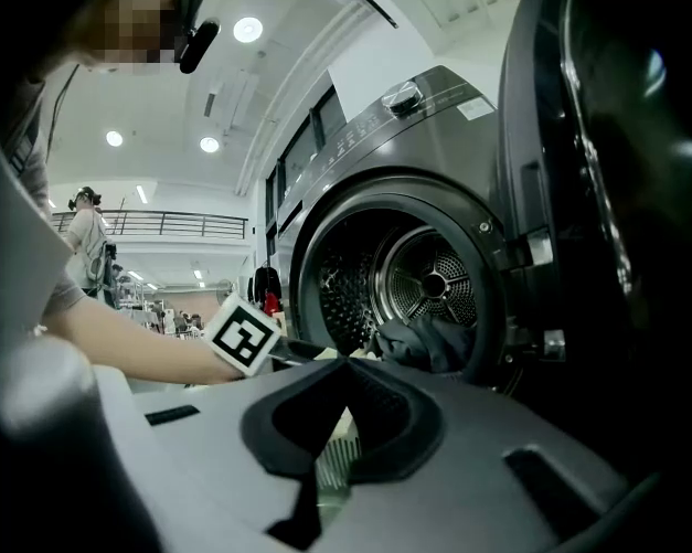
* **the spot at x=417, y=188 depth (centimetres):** 19.8
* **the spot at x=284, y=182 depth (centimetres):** 367.6
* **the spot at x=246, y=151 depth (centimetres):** 364.2
